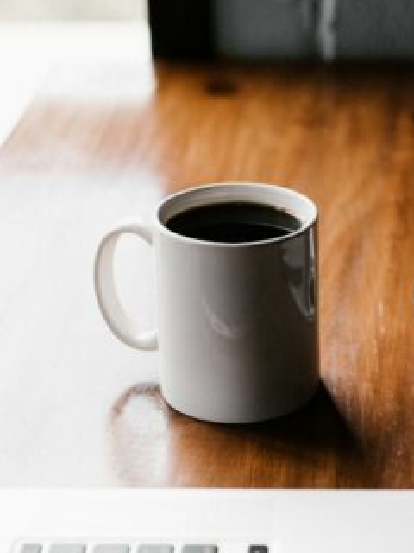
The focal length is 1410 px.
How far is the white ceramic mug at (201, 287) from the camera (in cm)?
76.3
